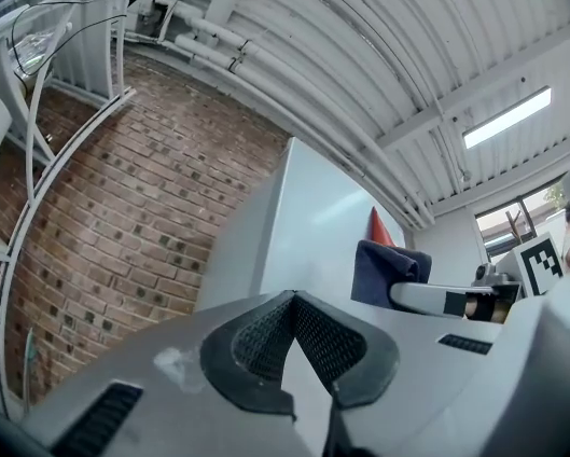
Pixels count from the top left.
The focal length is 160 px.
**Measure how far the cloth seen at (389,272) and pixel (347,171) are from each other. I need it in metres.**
Around 1.768 metres.

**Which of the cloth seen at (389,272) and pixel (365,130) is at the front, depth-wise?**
The cloth seen at (389,272), I think.

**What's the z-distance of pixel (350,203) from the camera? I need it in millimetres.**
That's 317 millimetres.

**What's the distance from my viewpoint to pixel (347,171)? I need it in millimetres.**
1676 millimetres, roughly.

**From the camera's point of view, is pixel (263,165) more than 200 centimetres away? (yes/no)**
No

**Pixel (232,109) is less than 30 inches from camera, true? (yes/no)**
No

